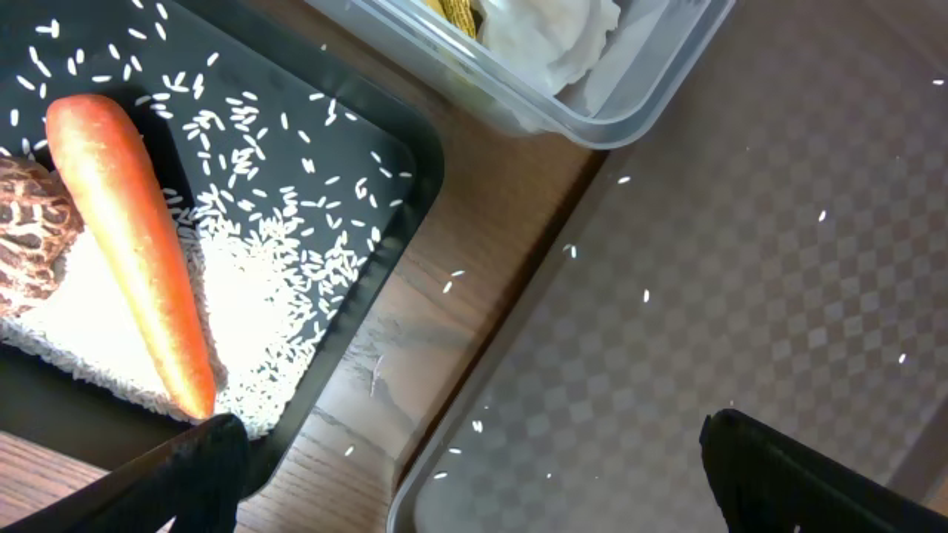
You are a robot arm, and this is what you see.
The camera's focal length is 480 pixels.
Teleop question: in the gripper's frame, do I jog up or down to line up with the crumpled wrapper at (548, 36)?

up

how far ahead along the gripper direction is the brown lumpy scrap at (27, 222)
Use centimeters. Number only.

10.2

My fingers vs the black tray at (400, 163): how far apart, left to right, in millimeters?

left: 36

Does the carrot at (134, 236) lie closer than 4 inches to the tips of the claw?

no

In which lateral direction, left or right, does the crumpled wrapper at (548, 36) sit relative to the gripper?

right

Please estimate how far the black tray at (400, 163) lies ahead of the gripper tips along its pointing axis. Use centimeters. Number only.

15.6

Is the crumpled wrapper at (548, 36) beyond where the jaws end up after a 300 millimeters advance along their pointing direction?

no

